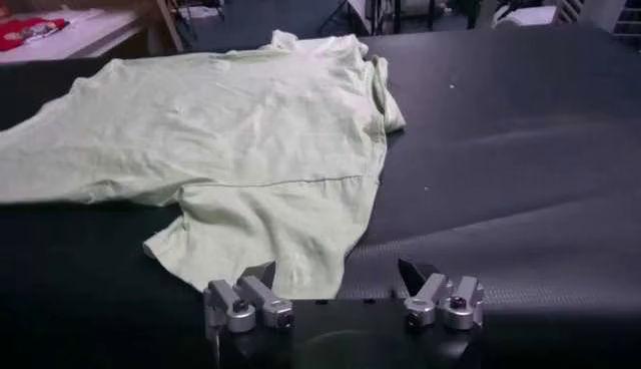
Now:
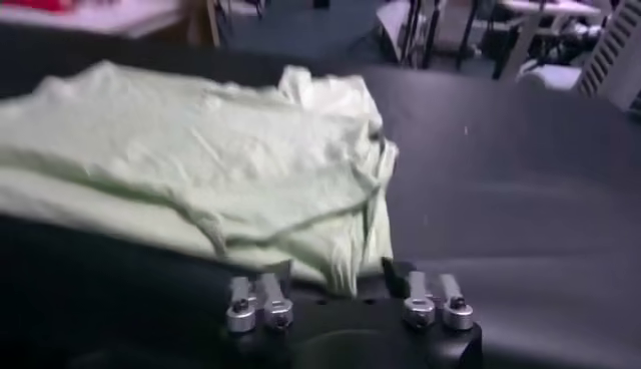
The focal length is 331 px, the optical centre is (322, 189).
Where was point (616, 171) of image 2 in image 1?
[618, 95]
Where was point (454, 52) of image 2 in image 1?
[423, 14]
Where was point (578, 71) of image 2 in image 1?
[553, 9]
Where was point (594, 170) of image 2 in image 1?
[594, 99]
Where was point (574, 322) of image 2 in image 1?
[608, 261]
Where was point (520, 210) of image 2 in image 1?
[526, 154]
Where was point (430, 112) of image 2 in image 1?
[411, 73]
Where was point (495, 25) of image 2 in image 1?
out of view
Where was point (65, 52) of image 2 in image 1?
[21, 86]
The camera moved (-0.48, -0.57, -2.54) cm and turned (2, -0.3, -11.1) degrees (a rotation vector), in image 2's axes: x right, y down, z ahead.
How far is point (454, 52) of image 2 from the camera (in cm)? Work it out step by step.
Match in image 1: (423, 14)
Lens distortion: small
Without the rotation = (423, 14) rotated by (-2, 0.3, 11.1) degrees = (453, 51)
Parallax in x = 453 − 454 = -1 px, too small to triangulate
Depth ≈ 337.7 cm
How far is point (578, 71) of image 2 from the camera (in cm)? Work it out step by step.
Match in image 1: (553, 9)
Lens distortion: small
Without the rotation = (553, 9) rotated by (-2, 0.3, 11.1) degrees = (581, 70)
Parallax in x = 581 − 578 = 3 px, too small to triangulate
Depth ≈ 231.8 cm
